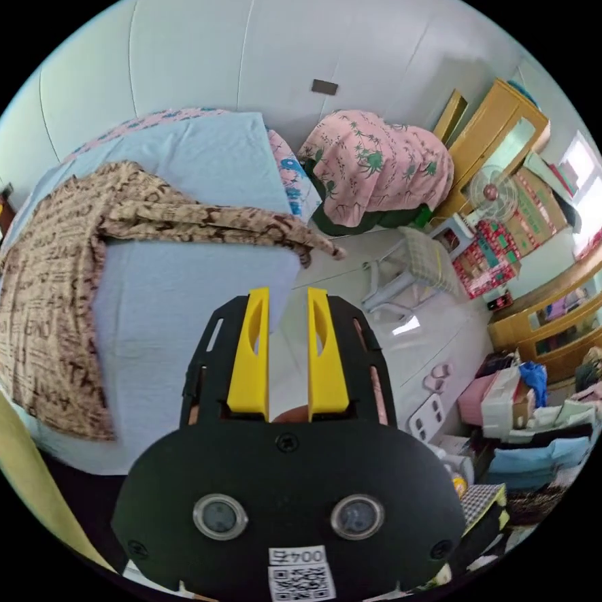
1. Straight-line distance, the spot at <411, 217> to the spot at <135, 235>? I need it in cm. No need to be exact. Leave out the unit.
204
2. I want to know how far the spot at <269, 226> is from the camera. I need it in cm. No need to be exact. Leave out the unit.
28
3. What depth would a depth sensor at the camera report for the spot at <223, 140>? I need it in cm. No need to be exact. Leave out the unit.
40
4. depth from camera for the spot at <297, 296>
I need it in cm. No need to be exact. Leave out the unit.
114
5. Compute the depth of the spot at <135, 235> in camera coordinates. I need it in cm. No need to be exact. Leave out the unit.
24
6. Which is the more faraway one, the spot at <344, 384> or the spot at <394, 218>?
spot at <394, 218>
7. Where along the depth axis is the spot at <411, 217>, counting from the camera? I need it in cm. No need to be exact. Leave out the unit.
157
